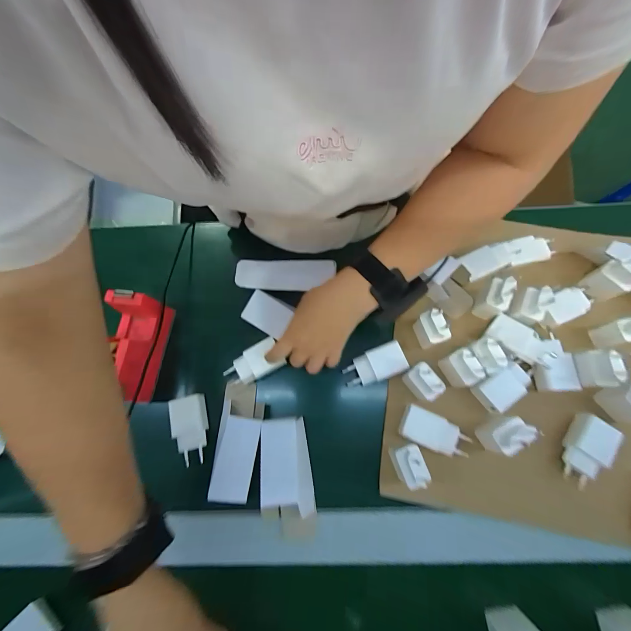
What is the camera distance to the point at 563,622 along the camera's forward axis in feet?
1.54

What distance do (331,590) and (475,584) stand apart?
31.5 centimetres

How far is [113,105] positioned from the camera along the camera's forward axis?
153mm

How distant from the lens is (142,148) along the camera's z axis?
182 millimetres

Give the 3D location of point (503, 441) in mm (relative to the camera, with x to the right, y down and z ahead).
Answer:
(198, 133, 318)

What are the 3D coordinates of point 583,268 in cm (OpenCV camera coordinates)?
(38.0, -6.7, 42.7)

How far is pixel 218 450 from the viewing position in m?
0.35

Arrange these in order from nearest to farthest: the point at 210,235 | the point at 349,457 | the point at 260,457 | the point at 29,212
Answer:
the point at 29,212
the point at 260,457
the point at 210,235
the point at 349,457

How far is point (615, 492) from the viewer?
348 mm

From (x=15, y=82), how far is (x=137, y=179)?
0.284 feet

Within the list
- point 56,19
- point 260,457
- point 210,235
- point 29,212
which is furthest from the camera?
point 210,235

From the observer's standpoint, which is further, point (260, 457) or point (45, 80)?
point (260, 457)

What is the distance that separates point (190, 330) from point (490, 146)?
421mm

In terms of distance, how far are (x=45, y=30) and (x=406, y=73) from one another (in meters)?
0.16

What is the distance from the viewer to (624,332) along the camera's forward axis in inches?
13.87

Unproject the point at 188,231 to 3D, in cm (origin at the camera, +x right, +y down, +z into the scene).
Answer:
(-19.9, -13.3, 47.2)

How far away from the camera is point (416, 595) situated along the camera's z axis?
0.64m

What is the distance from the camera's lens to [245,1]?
0.13 meters

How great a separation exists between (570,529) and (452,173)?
1.370 ft

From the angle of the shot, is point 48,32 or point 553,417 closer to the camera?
point 48,32

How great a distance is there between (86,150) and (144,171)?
0.123ft

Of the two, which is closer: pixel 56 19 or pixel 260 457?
pixel 56 19

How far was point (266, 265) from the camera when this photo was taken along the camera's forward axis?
1.346 ft
